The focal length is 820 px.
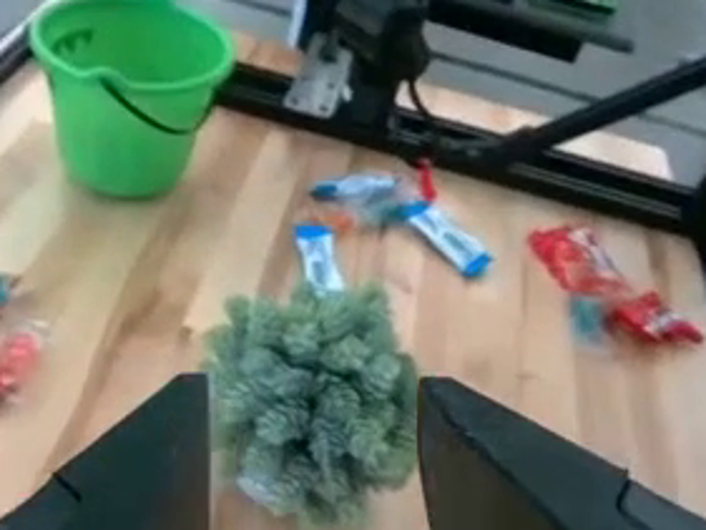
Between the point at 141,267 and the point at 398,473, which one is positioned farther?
the point at 141,267

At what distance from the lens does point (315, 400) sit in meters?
0.44

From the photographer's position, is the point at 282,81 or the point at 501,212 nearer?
the point at 501,212

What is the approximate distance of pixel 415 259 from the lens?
0.74 metres

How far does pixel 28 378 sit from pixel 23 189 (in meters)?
0.21

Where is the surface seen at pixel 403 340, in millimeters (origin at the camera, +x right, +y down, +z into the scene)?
(37, 60, 660)

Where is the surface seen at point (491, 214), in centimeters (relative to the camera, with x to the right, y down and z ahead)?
(13.2, -4.9, 82.6)

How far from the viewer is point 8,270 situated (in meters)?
0.60

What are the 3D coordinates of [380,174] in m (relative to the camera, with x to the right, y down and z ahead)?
(0.024, -0.091, 0.829)

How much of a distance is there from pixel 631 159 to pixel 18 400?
730mm

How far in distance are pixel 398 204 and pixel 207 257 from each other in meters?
0.20

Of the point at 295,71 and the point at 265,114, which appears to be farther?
the point at 295,71

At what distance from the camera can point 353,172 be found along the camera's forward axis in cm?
82.5

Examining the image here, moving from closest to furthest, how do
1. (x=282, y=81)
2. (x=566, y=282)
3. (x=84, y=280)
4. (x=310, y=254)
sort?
(x=84, y=280), (x=310, y=254), (x=566, y=282), (x=282, y=81)

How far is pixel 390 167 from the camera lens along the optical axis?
84.7 cm

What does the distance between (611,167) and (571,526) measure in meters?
0.89

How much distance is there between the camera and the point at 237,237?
0.70m

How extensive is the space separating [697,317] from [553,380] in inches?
7.73

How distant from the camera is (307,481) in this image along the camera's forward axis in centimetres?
42.6

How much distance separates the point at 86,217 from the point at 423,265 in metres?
0.30

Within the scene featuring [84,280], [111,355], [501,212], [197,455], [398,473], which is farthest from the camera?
[501,212]

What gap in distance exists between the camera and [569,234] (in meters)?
0.81

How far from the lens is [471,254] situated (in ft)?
2.46
